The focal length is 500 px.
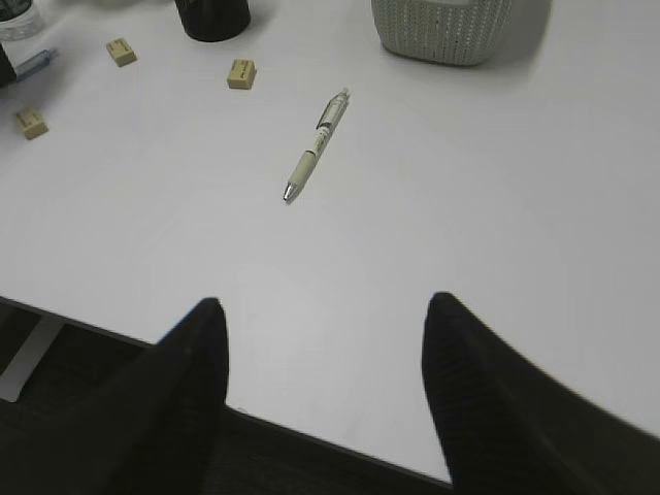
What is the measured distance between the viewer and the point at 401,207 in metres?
0.409

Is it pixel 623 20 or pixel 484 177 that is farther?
pixel 623 20

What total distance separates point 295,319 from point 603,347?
0.205 metres

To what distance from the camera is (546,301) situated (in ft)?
1.162

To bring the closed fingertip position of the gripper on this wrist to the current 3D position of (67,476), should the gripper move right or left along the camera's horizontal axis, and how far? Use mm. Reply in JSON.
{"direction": "left", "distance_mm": 29}

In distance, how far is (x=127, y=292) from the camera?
14.99 inches

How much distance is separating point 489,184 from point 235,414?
263 mm

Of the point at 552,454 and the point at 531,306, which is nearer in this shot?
the point at 552,454

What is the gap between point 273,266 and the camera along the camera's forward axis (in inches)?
15.17

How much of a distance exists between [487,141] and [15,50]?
520 mm

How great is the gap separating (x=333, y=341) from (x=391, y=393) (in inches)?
2.02

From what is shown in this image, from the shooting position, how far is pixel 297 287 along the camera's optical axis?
0.373 m

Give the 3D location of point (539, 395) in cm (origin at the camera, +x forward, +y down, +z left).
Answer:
(7.7, 2.5, -3.2)

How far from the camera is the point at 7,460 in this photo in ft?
0.204

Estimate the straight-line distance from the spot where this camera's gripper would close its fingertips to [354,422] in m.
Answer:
0.218

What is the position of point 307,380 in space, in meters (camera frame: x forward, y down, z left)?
(0.334, 0.100, 0.016)

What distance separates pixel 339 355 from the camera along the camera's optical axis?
0.341 m

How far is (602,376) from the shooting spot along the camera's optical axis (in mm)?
323

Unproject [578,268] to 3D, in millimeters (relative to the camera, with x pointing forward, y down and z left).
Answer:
(367, 29, -177)

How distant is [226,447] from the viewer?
1001mm

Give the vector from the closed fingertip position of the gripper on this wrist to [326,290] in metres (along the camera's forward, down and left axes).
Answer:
(0.250, 0.020, 0.003)

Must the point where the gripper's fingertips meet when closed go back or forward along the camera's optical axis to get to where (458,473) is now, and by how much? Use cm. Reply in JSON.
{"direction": "back", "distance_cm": 2.2}

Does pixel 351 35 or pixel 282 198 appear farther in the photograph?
pixel 351 35

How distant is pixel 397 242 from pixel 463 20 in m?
0.218

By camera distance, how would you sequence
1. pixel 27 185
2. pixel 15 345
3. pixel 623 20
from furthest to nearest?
pixel 15 345 > pixel 623 20 > pixel 27 185

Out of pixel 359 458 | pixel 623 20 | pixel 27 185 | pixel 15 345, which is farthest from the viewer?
pixel 15 345

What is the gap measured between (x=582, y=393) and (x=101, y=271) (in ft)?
1.145
